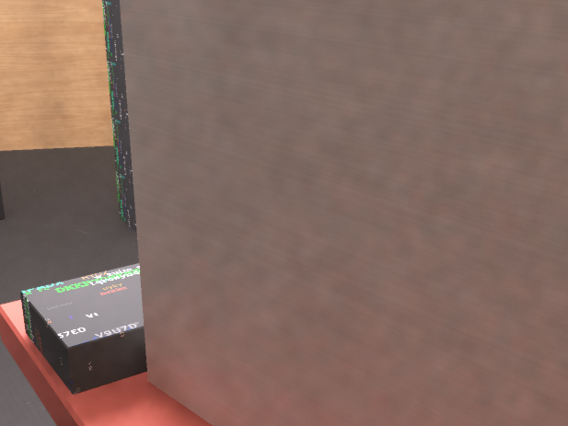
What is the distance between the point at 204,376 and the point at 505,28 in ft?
0.766

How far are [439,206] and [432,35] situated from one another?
54 millimetres

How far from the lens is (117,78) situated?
2.431 meters

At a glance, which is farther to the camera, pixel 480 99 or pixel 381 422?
pixel 381 422

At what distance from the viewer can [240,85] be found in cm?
31.9

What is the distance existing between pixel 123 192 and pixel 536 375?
2402 millimetres

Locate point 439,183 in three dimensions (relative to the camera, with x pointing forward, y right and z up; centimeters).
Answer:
(25.7, 4.9, 0.9)

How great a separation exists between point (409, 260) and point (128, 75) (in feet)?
0.570

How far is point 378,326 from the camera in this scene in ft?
0.961

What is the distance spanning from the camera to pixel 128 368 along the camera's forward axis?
0.441 m

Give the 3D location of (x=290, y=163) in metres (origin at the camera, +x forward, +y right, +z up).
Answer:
(0.308, 0.002, 0.019)

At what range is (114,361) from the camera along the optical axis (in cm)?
43.5

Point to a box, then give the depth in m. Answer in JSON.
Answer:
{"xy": [89, 327], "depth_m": 0.438}

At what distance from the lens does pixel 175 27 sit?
342 mm

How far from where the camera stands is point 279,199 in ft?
1.043

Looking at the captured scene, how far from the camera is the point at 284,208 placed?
0.317 metres
